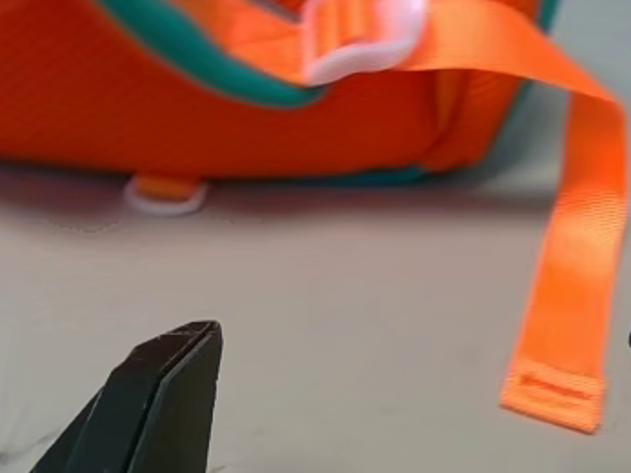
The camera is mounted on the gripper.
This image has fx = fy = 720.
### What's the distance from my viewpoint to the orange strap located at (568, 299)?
22.6 cm

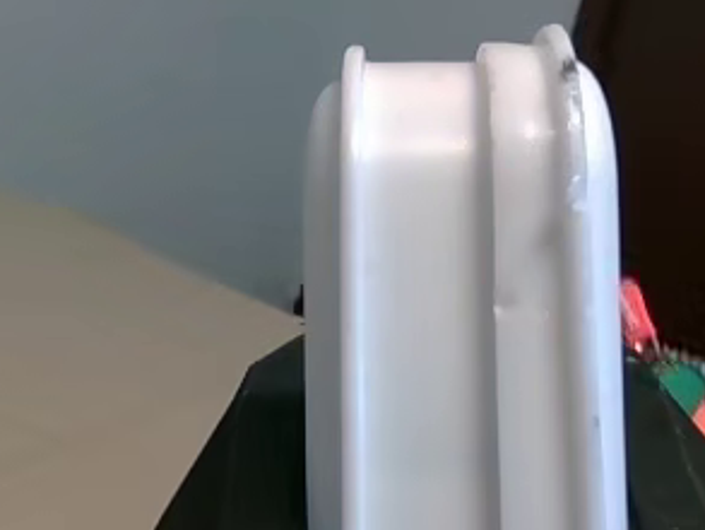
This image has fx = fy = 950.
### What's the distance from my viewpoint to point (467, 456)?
8.2 cm

